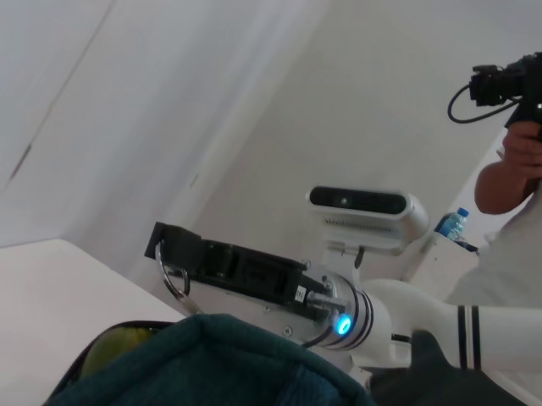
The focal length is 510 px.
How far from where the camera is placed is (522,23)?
1.563 meters

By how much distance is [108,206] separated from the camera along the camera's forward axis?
0.873 m

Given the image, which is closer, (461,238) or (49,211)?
(49,211)

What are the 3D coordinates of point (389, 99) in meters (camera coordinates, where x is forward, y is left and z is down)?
(1.601, -0.384, -0.328)

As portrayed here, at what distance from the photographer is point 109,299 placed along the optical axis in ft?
2.280

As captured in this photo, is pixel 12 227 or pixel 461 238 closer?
pixel 12 227

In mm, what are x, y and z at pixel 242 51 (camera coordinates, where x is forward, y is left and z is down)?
(1027, 46, -307)

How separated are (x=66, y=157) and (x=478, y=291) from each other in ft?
2.387

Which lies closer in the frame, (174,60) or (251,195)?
(174,60)

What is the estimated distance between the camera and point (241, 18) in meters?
0.909

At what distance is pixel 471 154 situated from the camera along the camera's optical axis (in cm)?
161.8

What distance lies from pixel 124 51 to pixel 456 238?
1353 mm

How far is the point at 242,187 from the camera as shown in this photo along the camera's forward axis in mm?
1638

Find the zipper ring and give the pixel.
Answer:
(174,277)

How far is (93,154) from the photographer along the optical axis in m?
0.702

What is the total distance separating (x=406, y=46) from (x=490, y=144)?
39.7 cm

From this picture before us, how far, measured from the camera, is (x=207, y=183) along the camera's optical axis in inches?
57.20

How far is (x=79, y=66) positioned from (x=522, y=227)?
741mm
